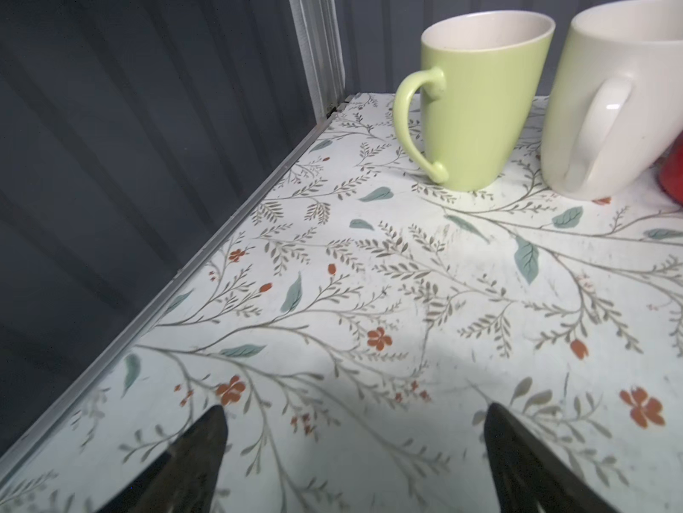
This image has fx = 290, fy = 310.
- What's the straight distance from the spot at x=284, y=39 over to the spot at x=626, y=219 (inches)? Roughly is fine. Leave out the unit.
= 16
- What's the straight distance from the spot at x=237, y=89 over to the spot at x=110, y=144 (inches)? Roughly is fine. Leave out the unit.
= 6
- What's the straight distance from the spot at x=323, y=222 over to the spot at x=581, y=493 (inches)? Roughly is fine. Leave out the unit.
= 9
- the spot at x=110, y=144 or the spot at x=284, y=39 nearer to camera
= spot at x=110, y=144
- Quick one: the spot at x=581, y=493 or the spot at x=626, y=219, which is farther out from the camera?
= spot at x=626, y=219
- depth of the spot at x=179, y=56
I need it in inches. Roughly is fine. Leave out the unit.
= 11
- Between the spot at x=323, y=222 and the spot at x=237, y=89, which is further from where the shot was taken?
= spot at x=237, y=89
